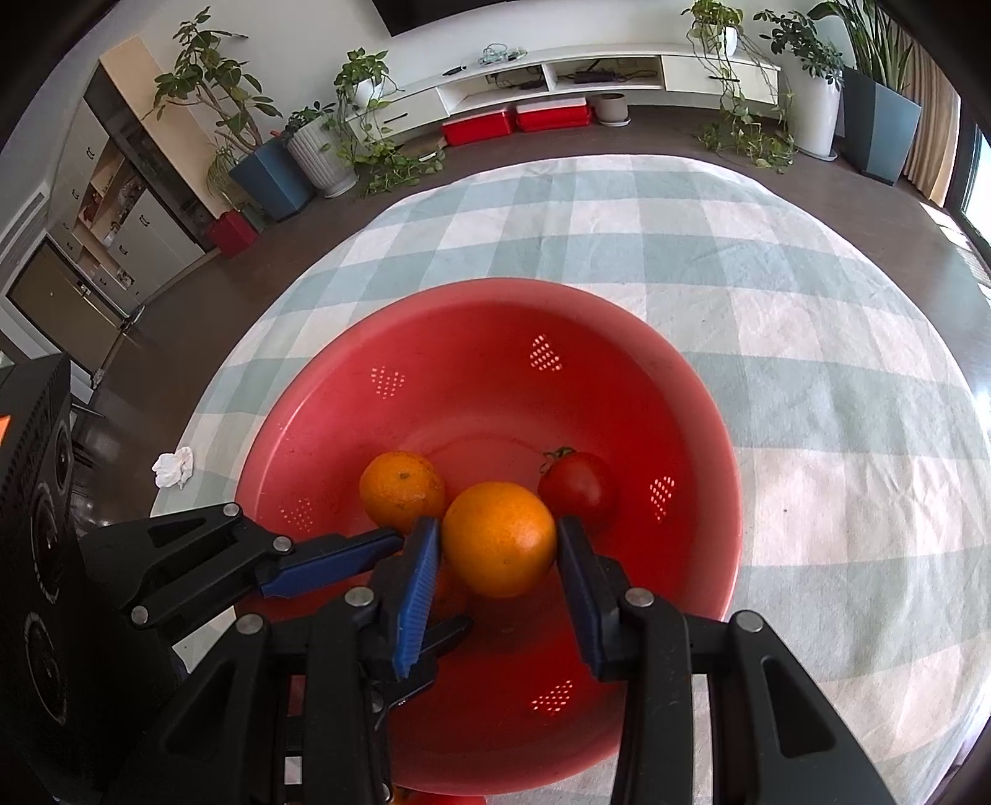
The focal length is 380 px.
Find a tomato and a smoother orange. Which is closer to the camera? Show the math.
Tomato: pixel (576, 485), depth: about 13.7 cm
Smoother orange: pixel (497, 532), depth: about 10.8 cm
Comparison: 10.8 < 13.7
Answer: smoother orange
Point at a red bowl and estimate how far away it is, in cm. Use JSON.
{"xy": [480, 376], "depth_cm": 18.3}
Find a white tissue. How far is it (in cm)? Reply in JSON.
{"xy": [173, 468], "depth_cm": 24.1}
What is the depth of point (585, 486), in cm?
13.6
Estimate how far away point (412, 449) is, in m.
0.19
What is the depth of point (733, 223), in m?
0.21
